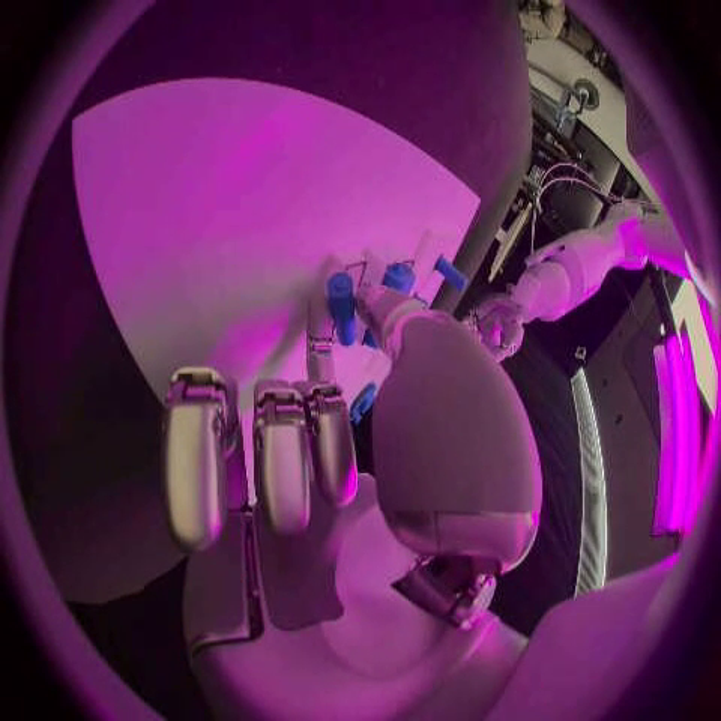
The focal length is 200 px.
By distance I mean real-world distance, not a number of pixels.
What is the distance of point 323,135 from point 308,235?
4.1 centimetres

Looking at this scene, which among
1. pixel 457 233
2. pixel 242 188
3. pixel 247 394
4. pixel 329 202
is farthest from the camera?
pixel 457 233

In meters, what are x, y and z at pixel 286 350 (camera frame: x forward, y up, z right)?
(0.138, 0.005, -0.049)

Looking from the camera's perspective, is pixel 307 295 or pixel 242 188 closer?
pixel 242 188

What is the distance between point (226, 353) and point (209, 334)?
0.053ft

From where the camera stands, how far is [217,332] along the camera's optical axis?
8.8 centimetres

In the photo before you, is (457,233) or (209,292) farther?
(457,233)

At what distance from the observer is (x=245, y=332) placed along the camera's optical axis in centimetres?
10.3

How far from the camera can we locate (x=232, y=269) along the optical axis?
0.078 meters

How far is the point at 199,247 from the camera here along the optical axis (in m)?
0.061

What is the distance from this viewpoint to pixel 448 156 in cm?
13.7

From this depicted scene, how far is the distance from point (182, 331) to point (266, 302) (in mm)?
45

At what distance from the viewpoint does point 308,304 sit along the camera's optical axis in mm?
128

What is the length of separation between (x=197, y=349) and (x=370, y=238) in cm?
12.0

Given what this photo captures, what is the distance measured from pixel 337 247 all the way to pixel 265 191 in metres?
0.055

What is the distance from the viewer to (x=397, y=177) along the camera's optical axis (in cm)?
11.4

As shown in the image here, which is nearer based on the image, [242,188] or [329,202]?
[242,188]

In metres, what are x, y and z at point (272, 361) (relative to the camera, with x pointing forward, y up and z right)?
(0.133, -0.001, -0.057)

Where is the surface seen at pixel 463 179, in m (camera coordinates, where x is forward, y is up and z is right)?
(0.175, 0.162, 0.121)

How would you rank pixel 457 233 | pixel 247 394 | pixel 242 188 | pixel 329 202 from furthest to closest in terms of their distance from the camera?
pixel 457 233 > pixel 247 394 > pixel 329 202 > pixel 242 188

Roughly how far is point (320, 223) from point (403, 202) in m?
0.073

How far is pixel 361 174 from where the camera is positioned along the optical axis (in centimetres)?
9.5

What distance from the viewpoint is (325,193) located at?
8.8 centimetres
